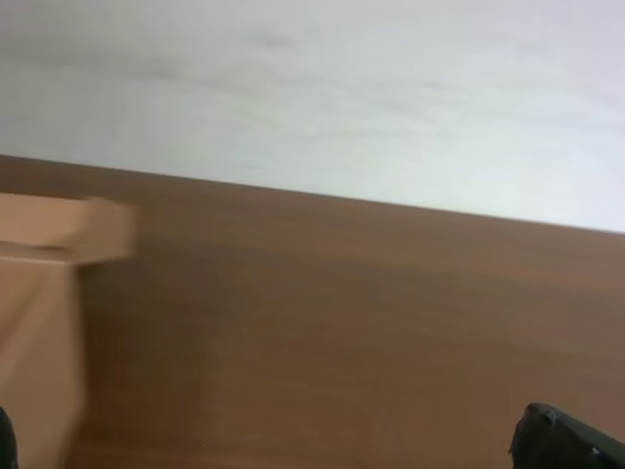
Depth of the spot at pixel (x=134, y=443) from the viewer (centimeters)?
28.2cm.

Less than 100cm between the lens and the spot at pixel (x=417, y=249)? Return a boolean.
True

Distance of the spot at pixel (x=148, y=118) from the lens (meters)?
0.596m.

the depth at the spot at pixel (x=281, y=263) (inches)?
18.9in.

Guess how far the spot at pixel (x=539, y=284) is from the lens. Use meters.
0.522m.

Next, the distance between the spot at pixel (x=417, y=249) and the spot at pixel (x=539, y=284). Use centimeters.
12.0cm.

